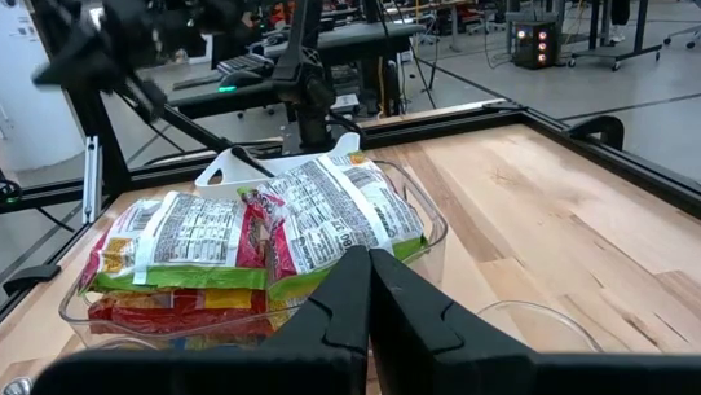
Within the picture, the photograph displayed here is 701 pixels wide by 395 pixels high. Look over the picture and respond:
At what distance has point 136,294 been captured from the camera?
0.866 feet

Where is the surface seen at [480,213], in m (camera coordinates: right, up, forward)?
(0.151, -0.018, 0.500)

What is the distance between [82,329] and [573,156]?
615mm

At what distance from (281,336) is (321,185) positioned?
9.69 inches

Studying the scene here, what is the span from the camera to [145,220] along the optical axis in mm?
298

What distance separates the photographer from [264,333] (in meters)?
0.280

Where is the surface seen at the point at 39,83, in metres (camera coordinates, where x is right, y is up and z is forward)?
(-0.336, 0.123, 0.433)

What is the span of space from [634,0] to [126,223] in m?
6.216

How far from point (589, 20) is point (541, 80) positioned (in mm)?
1288

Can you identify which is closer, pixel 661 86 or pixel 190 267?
pixel 190 267

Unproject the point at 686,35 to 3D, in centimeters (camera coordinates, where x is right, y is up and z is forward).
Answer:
(387.1, 187.0, 499.1)

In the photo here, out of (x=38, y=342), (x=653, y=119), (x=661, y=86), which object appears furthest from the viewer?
(x=661, y=86)

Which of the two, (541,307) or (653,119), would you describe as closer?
(541,307)

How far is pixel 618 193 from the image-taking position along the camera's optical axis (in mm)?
498

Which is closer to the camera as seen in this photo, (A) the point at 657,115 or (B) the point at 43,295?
(B) the point at 43,295

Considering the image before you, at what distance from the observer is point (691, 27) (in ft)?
16.633

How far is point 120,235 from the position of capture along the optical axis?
28.4cm

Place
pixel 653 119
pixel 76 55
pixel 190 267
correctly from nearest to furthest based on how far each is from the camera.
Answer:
1. pixel 190 267
2. pixel 76 55
3. pixel 653 119

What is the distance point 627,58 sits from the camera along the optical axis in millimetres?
4770

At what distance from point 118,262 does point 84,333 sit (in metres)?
0.054

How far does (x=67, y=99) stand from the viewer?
2.181 feet

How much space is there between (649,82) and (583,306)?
4.637 meters

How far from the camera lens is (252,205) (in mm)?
325
